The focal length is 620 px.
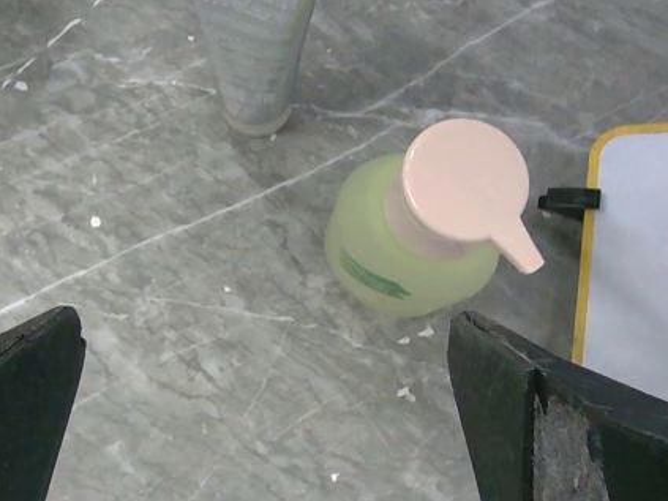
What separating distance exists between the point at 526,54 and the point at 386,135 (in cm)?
12.0

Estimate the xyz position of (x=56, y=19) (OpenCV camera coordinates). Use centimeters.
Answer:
(-19.7, -16.4, 42.3)

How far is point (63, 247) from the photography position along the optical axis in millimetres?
393

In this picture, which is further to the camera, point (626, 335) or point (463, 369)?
point (626, 335)

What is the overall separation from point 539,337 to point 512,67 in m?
0.19

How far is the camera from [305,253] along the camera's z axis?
1.339ft

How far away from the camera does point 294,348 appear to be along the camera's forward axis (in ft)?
1.30

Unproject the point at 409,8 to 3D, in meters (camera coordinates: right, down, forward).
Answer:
(0.054, -0.174, 0.450)

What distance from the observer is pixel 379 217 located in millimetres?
276

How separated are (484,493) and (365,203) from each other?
0.17m

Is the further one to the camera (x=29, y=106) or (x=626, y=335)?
(x=29, y=106)

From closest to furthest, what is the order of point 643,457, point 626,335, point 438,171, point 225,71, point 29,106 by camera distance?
1. point 643,457
2. point 438,171
3. point 225,71
4. point 626,335
5. point 29,106

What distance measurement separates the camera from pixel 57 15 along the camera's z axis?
1.391ft

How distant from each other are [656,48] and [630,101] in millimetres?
48

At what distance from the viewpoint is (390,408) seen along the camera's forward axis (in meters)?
0.40

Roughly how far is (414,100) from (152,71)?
183mm

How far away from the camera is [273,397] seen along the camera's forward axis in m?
0.39

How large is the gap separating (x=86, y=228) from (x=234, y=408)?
0.499 feet

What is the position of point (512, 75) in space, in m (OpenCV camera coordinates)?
(0.126, -0.124, 0.447)

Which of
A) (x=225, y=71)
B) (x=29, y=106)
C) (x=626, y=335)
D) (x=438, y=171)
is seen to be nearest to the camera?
(x=438, y=171)

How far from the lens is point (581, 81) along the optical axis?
451mm

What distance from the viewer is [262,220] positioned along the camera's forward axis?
41.0 cm

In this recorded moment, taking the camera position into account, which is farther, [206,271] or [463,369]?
[206,271]
